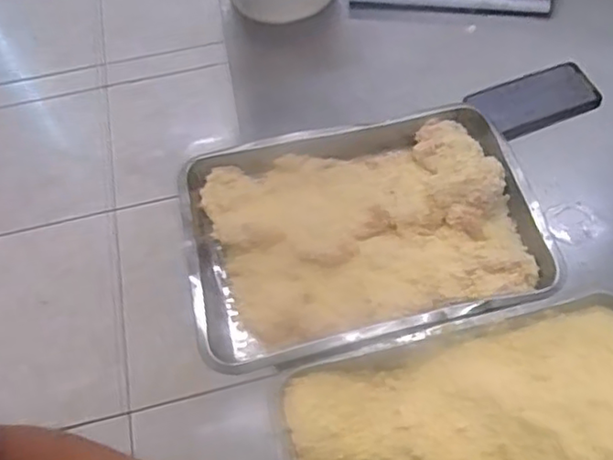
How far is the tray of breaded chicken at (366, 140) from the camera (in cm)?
71.1
